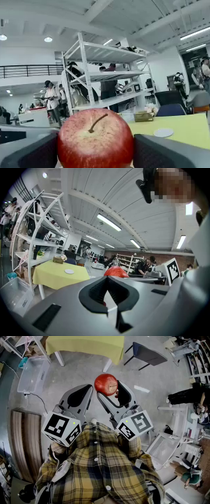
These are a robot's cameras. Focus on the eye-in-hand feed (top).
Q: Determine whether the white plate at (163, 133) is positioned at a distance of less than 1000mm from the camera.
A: yes
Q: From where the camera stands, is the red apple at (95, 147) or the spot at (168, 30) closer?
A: red apple at (95, 147)
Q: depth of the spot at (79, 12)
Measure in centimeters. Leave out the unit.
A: 199.2
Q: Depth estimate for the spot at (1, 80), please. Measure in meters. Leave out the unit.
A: 4.644
